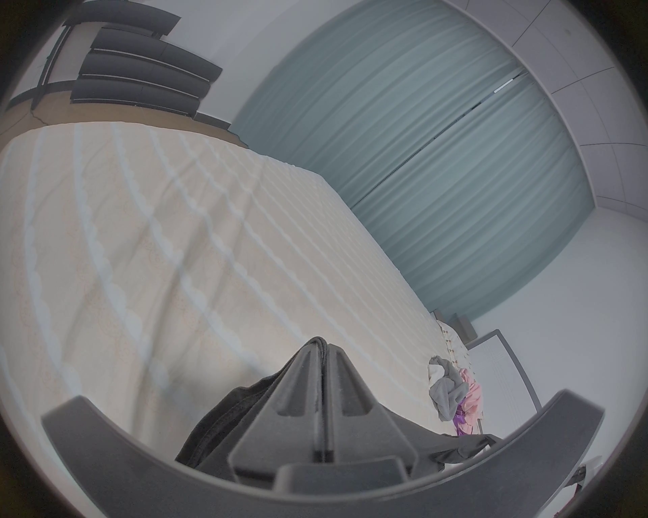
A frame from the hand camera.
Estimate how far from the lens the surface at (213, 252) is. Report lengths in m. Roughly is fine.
0.21 meters, roughly.

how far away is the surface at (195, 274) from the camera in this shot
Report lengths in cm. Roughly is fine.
Its depth is about 18 centimeters.

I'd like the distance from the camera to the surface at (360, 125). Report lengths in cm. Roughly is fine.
Depth: 128 centimeters.

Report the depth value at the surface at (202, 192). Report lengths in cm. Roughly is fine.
I'd say 26 centimeters.

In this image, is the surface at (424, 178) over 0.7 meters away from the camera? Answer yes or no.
Yes

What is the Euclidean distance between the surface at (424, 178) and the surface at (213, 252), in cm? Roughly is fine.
Around 158 centimeters.

